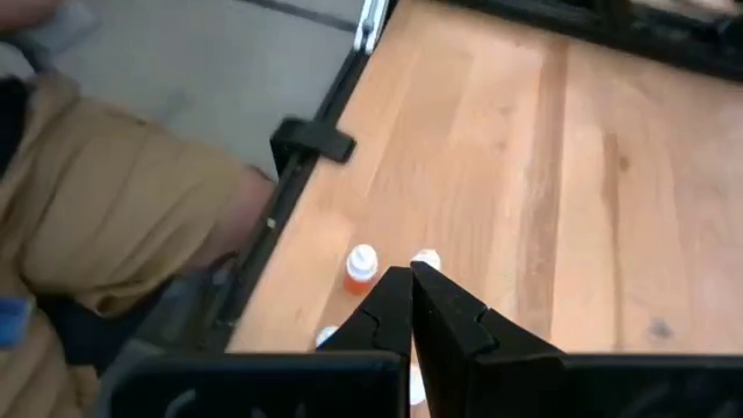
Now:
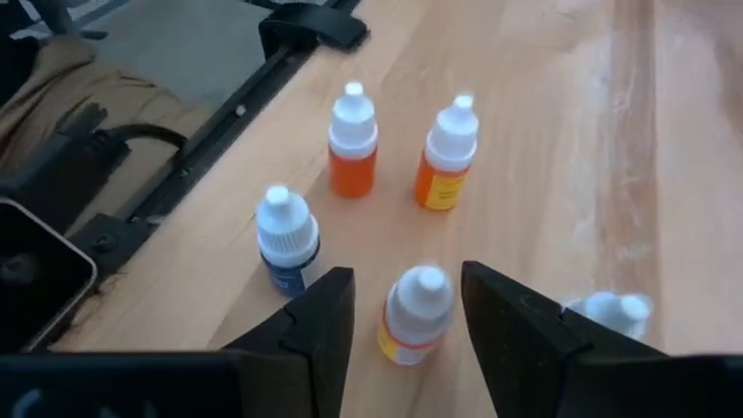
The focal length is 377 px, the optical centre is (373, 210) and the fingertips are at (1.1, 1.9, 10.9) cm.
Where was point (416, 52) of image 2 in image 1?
[392, 159]
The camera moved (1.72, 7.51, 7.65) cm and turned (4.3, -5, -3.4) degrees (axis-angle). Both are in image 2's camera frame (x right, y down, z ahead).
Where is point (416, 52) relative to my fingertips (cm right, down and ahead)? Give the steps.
In image 1: (392, 159)
Lens distortion: small
With the camera's turn undone = (392, 159) rotated by (-4.3, 5, 3.4) degrees = (427, 189)
Shift in y = 189 - 52 = 137 px
Pixels from centre = 189 - 210 = -21 px
Depth = (focal length · move down - pixels from centre · move ahead) / shift = (377 · 7.51 - (-21) · 7.65) / 137 = (2831.27 - (-160.65)) / 137 = 2991.92 / 137 = 21.8 cm
Right of the camera = (x - centre x) · depth / focal length = (416 - 373) · 21.8 / 377 = 2.5 cm
Down from the camera = (y - centre y) · depth / focal length = (52 - 210) · 21.8 / 377 = -9.1 cm
From the fingertips = (right, down, depth) - fingertips = (2.5, -9.1, 21.8) - (1.1, 1.9, 10.9) = (1.4, -11.0, 10.9) cm
Between the fingers? no
